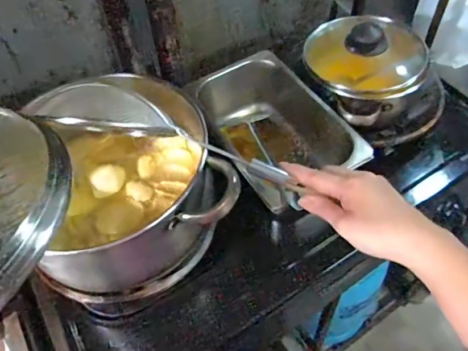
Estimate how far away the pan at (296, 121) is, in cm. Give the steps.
Edge pixels: (205, 77), (299, 209)
Physical size ≈ 25.2 cm
Size in pixels = √((299 - 205)² + (209 - 77)²) = 162 px
Focal length ≈ 430 px
Depth = focal length × physical size / size in pixels = 430 × 25.2 / 162 = 66.9 cm
